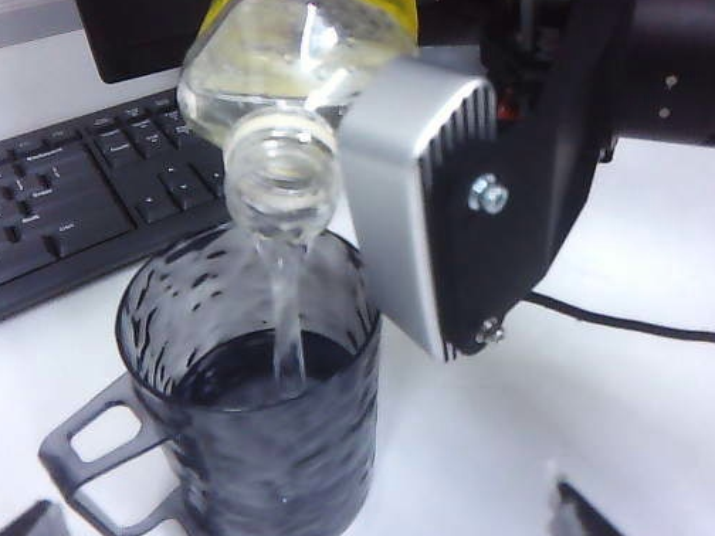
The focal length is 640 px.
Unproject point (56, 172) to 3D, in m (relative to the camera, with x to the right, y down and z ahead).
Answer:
(-0.167, -0.053, 0.360)

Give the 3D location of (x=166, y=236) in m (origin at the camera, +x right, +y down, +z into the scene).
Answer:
(-0.097, -0.016, 0.330)

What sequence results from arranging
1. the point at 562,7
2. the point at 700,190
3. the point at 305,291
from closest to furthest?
the point at 562,7 < the point at 305,291 < the point at 700,190

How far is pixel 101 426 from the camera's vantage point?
0.890 ft

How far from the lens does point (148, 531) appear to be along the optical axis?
23.1cm

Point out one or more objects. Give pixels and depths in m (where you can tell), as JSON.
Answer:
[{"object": "cup", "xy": [250, 409]}, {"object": "keyboard", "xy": [14, 217], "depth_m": 0.333}, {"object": "water", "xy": [285, 297]}, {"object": "bottle", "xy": [291, 81], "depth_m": 0.155}]

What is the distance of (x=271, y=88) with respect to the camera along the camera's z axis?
0.511 feet

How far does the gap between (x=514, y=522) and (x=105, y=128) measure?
1.030 ft

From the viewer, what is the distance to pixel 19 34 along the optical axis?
1.216ft

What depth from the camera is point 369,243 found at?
0.138 m

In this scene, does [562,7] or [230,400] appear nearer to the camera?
[562,7]

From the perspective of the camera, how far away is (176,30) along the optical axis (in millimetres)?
322

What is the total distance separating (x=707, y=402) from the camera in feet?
0.896

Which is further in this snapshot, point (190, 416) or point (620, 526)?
point (620, 526)

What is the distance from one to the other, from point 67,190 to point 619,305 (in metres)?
0.291

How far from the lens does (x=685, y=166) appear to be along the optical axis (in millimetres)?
390

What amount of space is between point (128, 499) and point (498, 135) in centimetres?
20.7

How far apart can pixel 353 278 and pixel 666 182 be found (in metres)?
0.255
